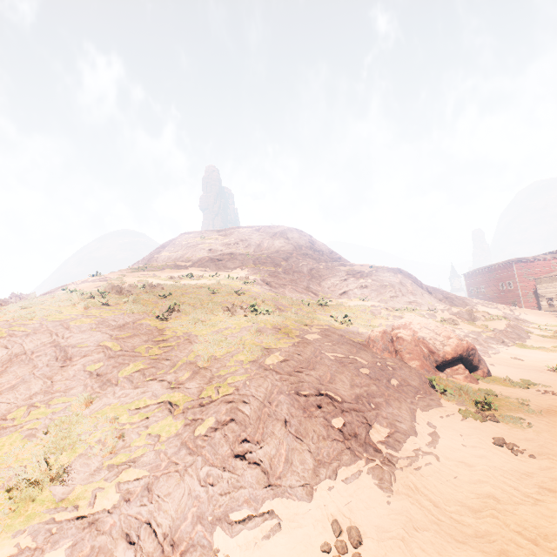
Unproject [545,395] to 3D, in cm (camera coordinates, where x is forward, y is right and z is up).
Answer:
(1081, 1036, -454)

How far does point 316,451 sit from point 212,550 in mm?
2749

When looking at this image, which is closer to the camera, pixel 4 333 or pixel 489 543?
pixel 489 543

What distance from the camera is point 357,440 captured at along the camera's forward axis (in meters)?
6.87

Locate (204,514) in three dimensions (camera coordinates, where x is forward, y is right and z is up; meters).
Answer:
(4.97, -1.33, -4.22)

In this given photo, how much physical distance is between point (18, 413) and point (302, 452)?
6543 mm

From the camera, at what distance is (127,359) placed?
27.9 feet

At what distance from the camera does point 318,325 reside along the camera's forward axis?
1347 cm

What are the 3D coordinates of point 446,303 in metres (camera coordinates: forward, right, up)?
(39.97, 24.17, -3.56)

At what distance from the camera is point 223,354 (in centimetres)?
909

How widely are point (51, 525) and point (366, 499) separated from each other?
5.36 meters

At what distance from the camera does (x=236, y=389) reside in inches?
295

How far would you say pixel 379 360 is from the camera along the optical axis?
36.9ft

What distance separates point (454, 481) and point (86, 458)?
761 cm

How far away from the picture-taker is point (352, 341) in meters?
12.5

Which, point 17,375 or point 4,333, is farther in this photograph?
point 4,333

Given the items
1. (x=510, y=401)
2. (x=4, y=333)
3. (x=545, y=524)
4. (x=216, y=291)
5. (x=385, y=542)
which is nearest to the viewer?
(x=385, y=542)

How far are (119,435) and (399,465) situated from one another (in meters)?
6.23

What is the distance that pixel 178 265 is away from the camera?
32.7 m

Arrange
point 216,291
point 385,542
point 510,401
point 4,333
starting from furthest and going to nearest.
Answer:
point 216,291
point 510,401
point 4,333
point 385,542

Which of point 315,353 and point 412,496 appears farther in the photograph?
point 315,353

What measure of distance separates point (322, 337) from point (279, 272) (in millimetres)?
21393

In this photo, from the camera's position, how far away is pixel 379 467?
6.23 m
